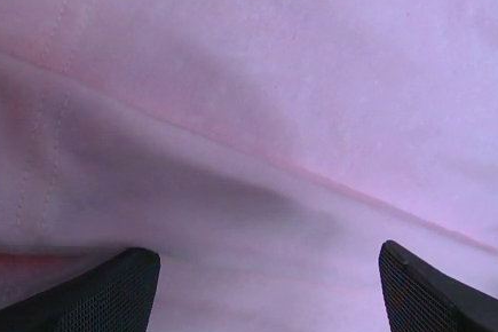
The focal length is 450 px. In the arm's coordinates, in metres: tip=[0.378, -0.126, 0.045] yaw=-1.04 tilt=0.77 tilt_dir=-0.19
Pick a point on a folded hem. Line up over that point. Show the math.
Folded hem: at (259, 180)
Spot straight below the gripper: (229, 226)
Error right in the picture ~ 0.014 m
Error up in the picture ~ 0.015 m
Picture right, in the arm's axes = (cos(yaw), sin(yaw)) = (cos(-1.04), sin(-1.04)) = (0.506, -0.862)
Picture up, in the arm's axes = (-sin(yaw), cos(yaw)) = (0.862, 0.506)
Move = error right * picture right + error up * picture up = 0.014 * (0.506, -0.862) + 0.015 * (0.862, 0.506) = (0.020, -0.004) m
Target = tip + move = (0.378, -0.126) + (0.020, -0.004) = (0.398, -0.130) m
Distance to move = sqrt(0.020**2 + (-0.004)**2) = 0.02040 m
Lined up already (within 0.02 m)? 0.02040 >= 0.02, so no
